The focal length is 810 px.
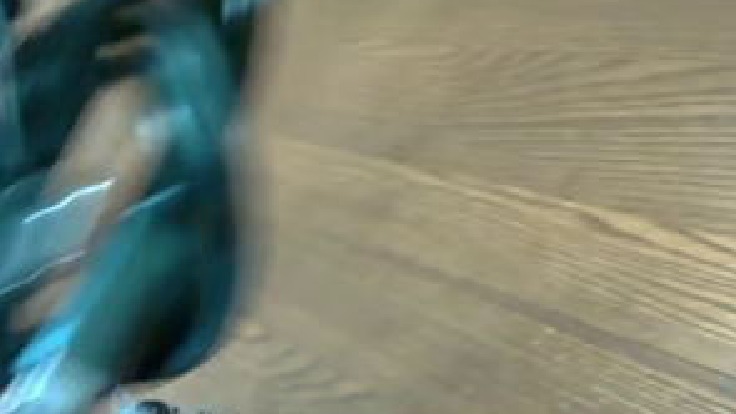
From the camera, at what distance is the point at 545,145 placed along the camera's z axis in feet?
1.836

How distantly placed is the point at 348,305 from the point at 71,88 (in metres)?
0.413

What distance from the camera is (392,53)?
0.758 m

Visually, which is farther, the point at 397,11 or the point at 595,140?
the point at 397,11

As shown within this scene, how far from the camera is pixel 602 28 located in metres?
0.584

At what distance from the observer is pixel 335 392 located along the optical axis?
0.566m

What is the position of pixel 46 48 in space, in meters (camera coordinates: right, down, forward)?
(-0.076, -0.039, 0.210)

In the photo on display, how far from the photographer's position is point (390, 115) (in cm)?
70.3

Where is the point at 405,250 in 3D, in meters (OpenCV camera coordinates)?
(0.030, 0.031, 0.598)

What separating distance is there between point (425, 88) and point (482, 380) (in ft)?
0.952

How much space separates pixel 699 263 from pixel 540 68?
23.1 cm

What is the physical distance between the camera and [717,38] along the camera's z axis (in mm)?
505

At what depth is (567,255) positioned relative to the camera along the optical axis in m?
0.494

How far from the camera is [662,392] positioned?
1.330ft

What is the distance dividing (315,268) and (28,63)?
45.7cm

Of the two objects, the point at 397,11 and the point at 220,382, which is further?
the point at 397,11

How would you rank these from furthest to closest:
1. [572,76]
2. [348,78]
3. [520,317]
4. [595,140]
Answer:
[348,78]
[572,76]
[595,140]
[520,317]

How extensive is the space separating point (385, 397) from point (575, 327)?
0.453 ft

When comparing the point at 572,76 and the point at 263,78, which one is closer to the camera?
the point at 572,76

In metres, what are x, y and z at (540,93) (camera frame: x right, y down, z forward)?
(0.130, -0.085, 0.593)

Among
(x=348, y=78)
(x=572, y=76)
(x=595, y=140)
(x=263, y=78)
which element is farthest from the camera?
(x=263, y=78)

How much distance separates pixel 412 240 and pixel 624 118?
7.00 inches

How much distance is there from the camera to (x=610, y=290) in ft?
1.511
